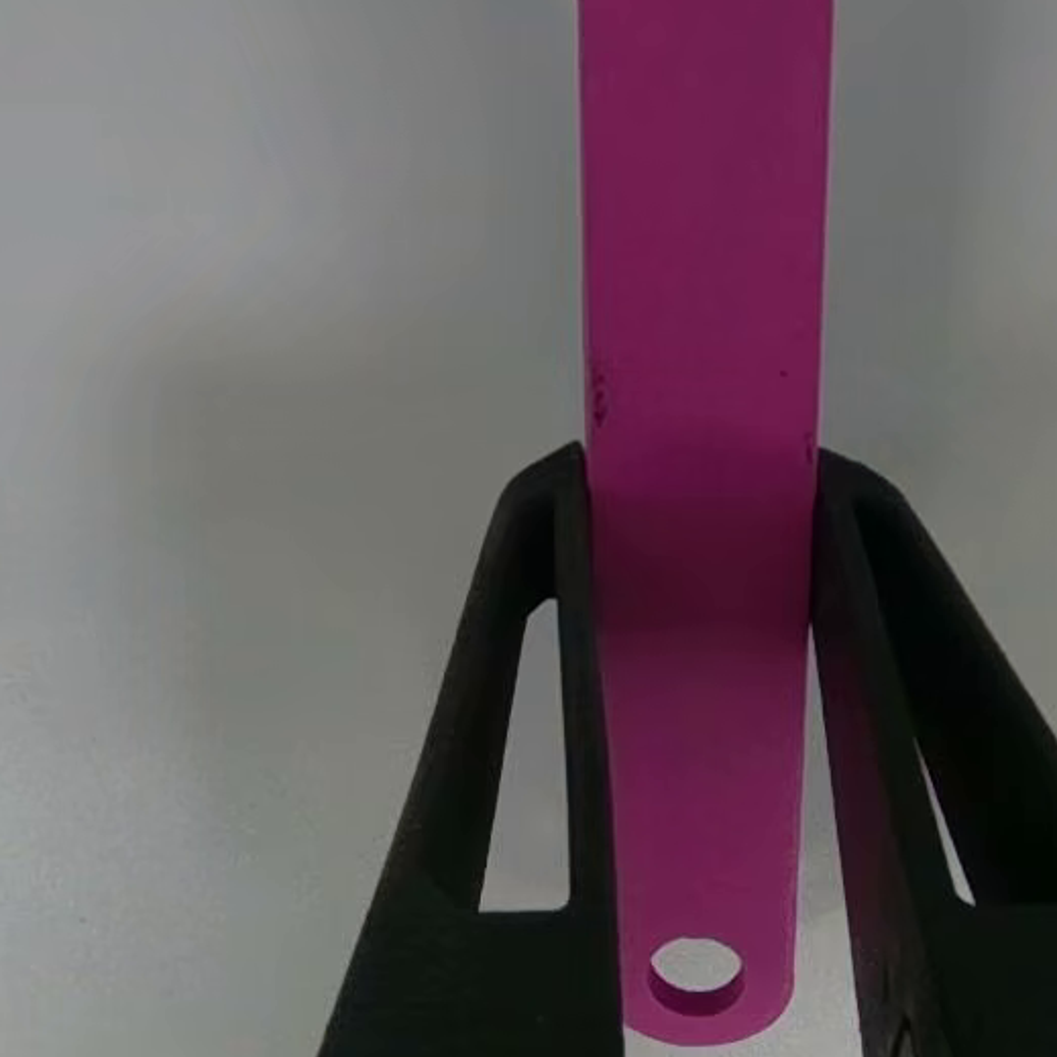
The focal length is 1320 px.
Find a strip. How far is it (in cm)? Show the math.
Position in the image: (705, 231)
Edge pixels: (587, 435), (815, 435)
Apparent size = 815 - 587 = 228 px
True size ~ 2.0 cm
Distance = focal length * true size / apparent size = 1320 * 2.0 / 228 = 11.6 cm
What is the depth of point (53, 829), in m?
0.150
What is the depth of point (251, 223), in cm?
14.2
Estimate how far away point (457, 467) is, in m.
0.145
